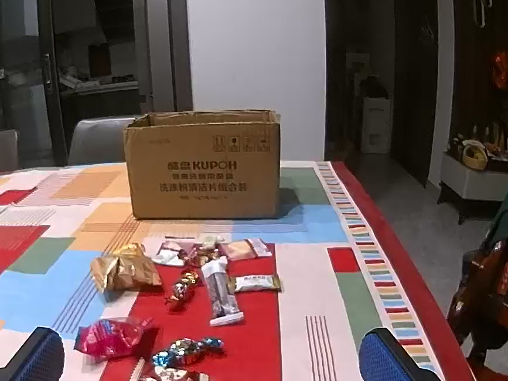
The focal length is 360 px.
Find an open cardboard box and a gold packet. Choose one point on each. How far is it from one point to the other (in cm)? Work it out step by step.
Open cardboard box: at (204, 170), depth: about 53.2 cm
Gold packet: at (128, 268), depth: about 39.7 cm
Difference across the image: about 15.2 cm
Depth difference = 53.2 - 39.7 = 13.5 cm
Distance = sqrt(difference across the image^2 + depth difference^2) = sqrt(15.2^2 + 13.5^2) = 20.3 cm
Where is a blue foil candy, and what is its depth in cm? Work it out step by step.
Pixel: (189, 350)
Opposite edges: (151, 362), (221, 341)
Size in pixels = sqrt((221 - 151)^2 + (362 - 341)^2) = 73 px
Real size: about 6.5 cm
Depth = focal length * real size / size in pixels = 360 * 6.5 / 73 = 32.1 cm
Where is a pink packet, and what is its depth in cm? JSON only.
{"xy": [113, 339], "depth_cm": 30.7}
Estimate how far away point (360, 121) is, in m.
3.408
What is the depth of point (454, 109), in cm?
203.9
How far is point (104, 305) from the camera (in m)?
0.385
